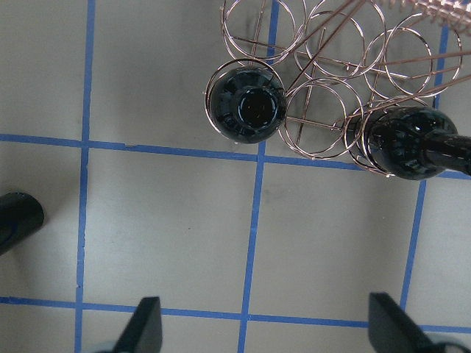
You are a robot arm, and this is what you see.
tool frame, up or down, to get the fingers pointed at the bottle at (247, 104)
up

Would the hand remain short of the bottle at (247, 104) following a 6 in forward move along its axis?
no

